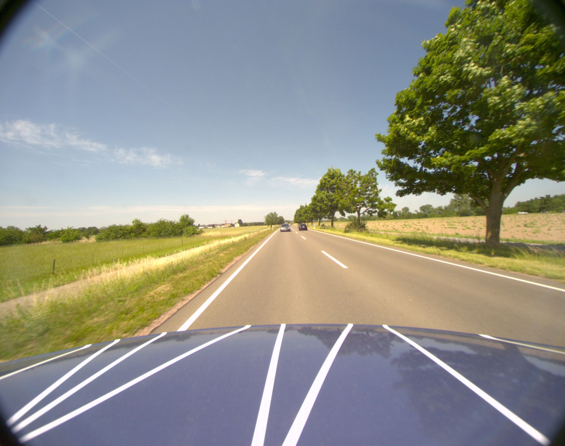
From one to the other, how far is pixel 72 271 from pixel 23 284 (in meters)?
2.95

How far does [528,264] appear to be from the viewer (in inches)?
260

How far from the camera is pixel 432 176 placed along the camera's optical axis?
10281 mm

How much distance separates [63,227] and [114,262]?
187ft

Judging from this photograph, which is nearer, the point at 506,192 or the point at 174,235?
the point at 506,192

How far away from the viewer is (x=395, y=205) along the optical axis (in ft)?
79.0

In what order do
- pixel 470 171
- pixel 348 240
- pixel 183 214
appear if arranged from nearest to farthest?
pixel 470 171 → pixel 348 240 → pixel 183 214

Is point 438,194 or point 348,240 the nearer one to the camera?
point 438,194

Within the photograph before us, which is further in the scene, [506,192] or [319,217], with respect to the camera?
[319,217]

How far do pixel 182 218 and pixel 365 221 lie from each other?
147 ft

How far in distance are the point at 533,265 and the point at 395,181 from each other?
6602 mm

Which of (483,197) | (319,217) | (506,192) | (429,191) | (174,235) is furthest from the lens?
(319,217)

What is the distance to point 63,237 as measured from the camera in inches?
1881

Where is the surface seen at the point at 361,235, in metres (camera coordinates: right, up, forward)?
(8.13, -1.13, 20.76)

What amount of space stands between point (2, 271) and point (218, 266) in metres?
19.3

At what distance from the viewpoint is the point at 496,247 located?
7428 mm

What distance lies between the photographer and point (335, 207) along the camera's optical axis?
39.3 meters

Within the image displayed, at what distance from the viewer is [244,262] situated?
857 cm

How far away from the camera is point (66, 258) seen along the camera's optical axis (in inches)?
785

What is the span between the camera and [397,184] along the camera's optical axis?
1313 cm

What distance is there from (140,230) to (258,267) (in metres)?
53.0

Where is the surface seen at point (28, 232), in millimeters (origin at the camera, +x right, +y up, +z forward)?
(-62066, -1755, 48200)

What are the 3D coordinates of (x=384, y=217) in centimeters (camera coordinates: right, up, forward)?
(1263, 91, 2473)
